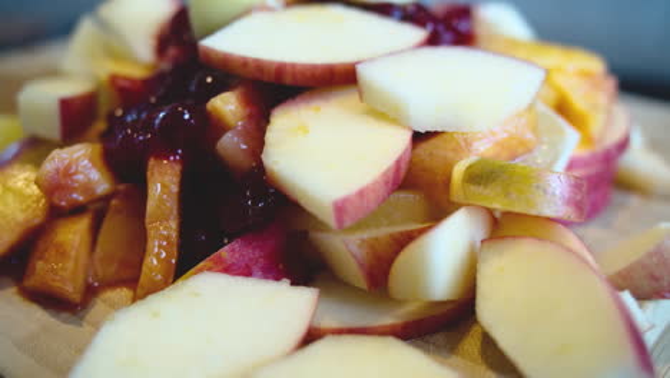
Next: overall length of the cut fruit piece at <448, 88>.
around 3.9 cm

